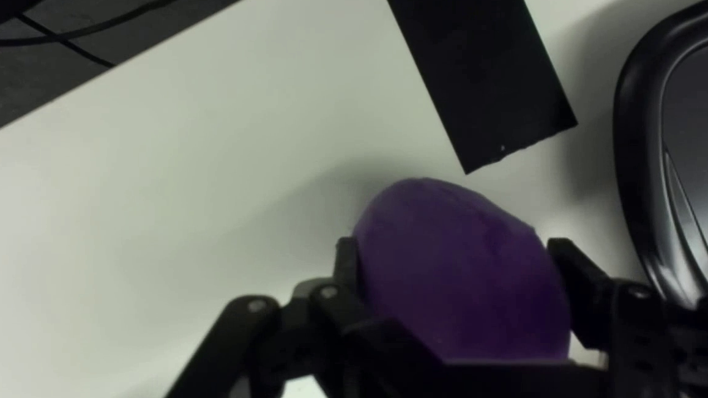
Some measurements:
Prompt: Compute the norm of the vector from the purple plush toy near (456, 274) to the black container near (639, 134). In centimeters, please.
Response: 8.7 cm

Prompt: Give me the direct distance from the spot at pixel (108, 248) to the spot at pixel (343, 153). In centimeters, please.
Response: 11.1 cm

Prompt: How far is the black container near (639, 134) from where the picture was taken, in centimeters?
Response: 15.5 cm

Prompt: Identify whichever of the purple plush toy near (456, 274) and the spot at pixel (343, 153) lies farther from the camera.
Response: the spot at pixel (343, 153)

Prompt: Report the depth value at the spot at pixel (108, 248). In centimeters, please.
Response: 19.9 cm

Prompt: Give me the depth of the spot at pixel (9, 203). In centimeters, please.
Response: 19.8 cm

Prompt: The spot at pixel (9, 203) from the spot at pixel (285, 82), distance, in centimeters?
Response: 13.1 cm

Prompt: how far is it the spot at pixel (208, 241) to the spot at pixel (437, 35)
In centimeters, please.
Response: 13.0 cm

